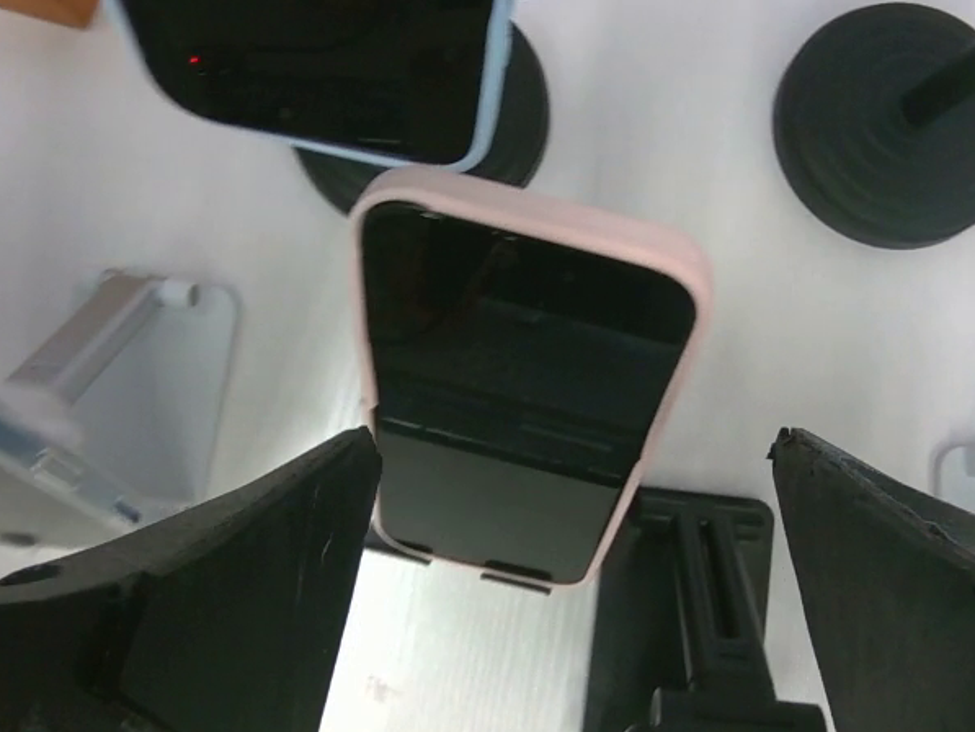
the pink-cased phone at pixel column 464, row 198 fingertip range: 2 in
